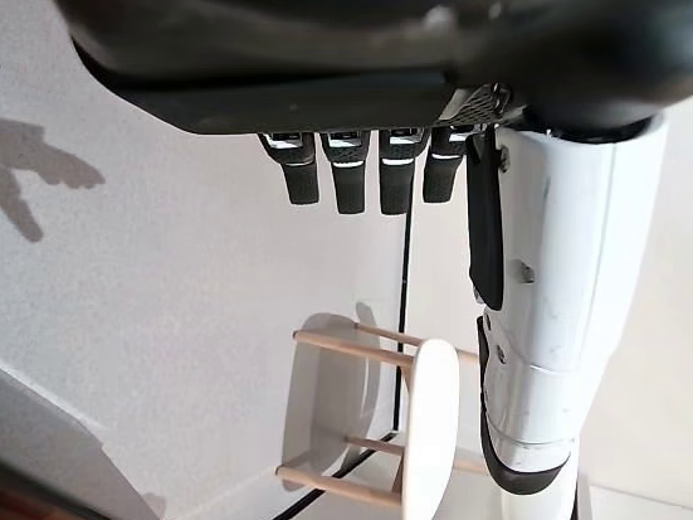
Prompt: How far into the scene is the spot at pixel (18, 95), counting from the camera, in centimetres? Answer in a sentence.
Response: From the lens, the spot at pixel (18, 95) is about 57.0 cm away.

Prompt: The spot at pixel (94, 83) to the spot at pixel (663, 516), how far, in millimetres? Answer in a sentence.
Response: The segment joining the spot at pixel (94, 83) and the spot at pixel (663, 516) has a length of 1899 mm.

